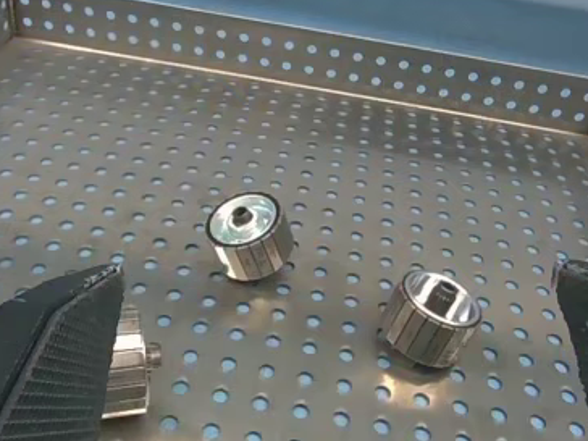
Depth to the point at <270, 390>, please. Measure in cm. 24.7 cm
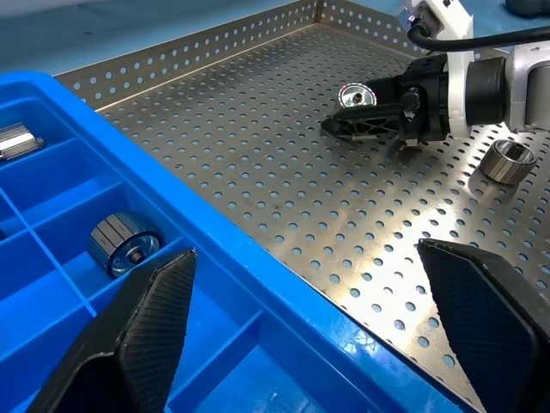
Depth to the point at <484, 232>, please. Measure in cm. 26.8 cm
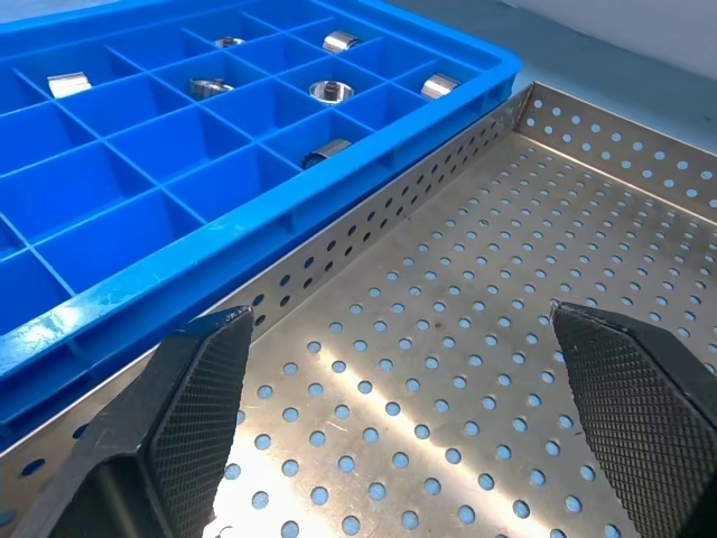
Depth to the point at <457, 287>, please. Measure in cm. 25.2 cm
